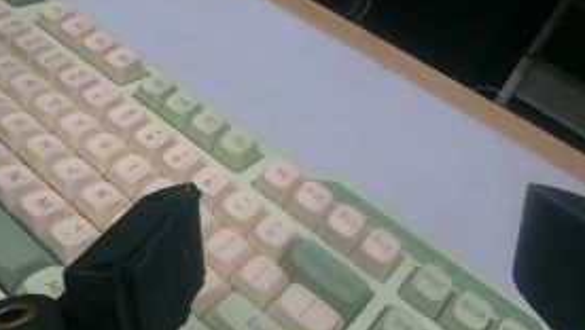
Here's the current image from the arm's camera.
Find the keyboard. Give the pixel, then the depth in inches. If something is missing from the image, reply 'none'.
(x=225, y=252), 7.2 inches
